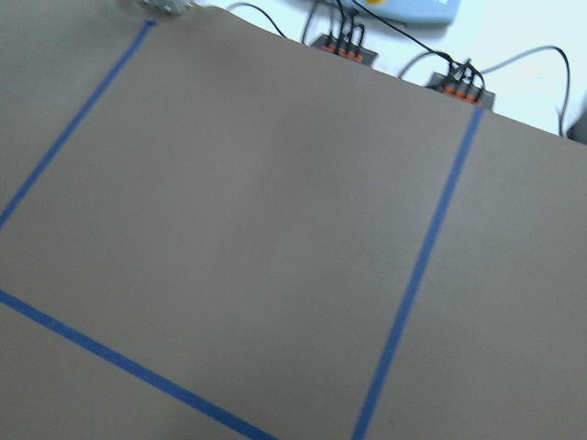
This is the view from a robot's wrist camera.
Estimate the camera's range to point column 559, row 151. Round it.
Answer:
Roughly 45 cm.
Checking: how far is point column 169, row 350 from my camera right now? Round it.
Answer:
Roughly 38 cm.
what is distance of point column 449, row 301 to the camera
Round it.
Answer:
Roughly 39 cm.
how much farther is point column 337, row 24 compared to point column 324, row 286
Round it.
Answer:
Roughly 26 cm.
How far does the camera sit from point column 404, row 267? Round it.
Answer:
Roughly 41 cm.
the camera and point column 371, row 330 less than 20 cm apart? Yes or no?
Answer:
No.
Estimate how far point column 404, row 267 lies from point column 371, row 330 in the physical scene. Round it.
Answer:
Roughly 7 cm.
